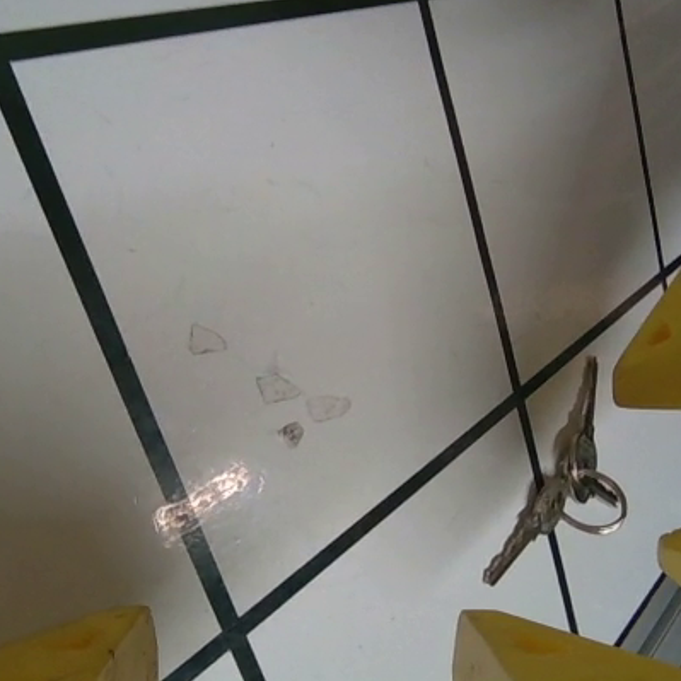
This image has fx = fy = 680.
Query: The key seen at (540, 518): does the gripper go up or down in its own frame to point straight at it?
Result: Go down.
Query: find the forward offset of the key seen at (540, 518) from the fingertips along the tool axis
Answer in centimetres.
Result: Roughly 8.3 centimetres.
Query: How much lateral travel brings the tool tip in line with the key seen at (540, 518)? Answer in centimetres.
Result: Estimate: 6.5 centimetres to the right.
